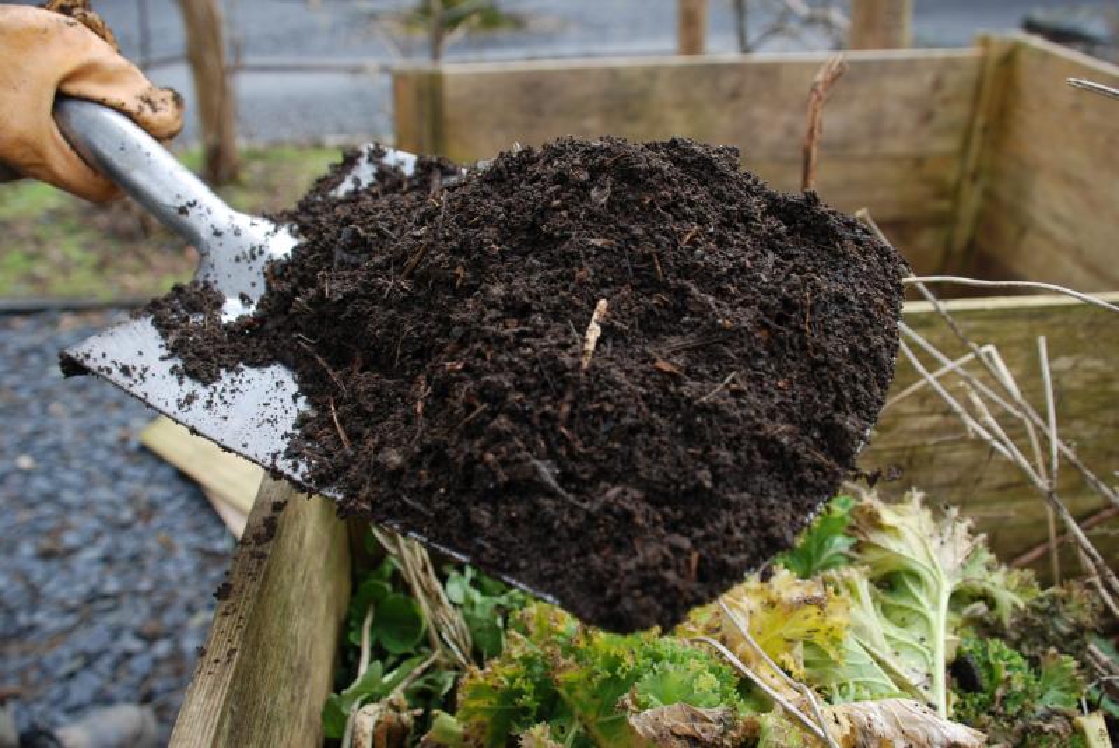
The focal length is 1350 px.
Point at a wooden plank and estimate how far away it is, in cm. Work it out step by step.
Location: (729, 108)
Edges: (397, 91), (964, 137)
Apparent size = sqrt((964 - 397)^2 + (137 - 91)^2) = 569 px
Physical size ≈ 85.0 cm
Distance from the camera = focal length * physical size / apparent size = 1350 * 85.0 / 569 = 201.7 cm
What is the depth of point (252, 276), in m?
1.21
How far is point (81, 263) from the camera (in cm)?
277.3
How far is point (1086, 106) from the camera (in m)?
1.83
